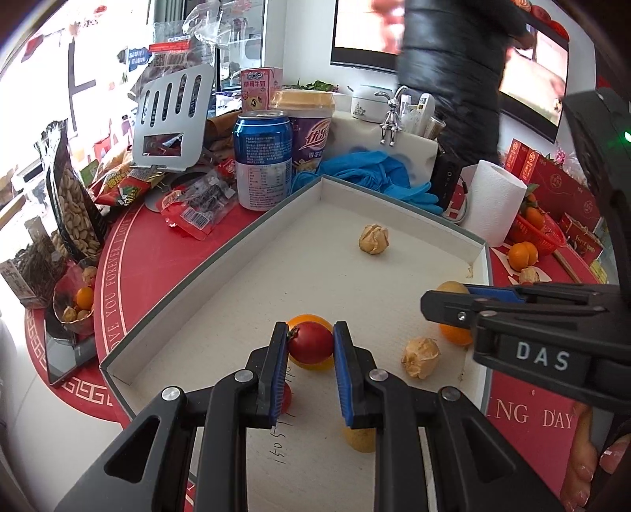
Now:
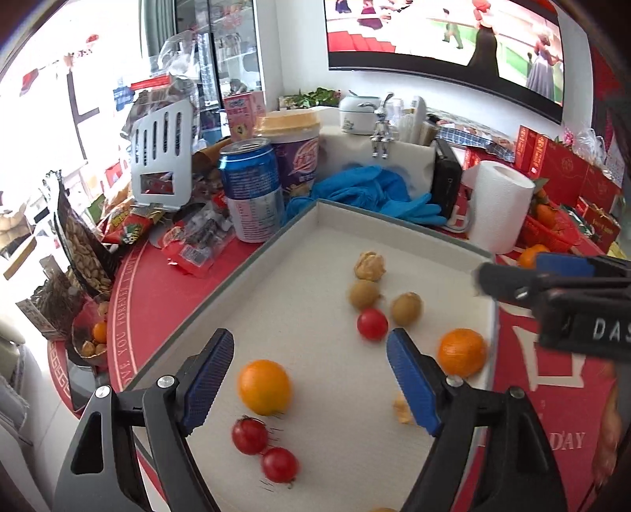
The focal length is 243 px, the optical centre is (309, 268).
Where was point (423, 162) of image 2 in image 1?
[427, 154]
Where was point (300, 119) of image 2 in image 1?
[317, 98]
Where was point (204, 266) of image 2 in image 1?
[206, 229]
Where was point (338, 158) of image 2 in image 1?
[346, 141]
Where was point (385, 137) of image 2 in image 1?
[394, 127]
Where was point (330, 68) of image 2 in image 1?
[332, 62]
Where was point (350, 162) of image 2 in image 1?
[357, 146]
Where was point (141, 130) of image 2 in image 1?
[152, 92]
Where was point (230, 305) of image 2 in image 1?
[236, 265]
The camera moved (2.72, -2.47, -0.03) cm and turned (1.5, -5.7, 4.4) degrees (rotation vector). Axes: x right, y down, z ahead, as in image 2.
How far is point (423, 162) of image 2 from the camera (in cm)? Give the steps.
In image 1: (427, 154)
Lens distortion: too large to triangulate
Depth by eye ≈ 25.0 cm
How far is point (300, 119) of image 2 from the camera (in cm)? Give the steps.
In image 1: (317, 98)
Lens distortion: too large to triangulate
Depth by eye ≈ 22.7 cm
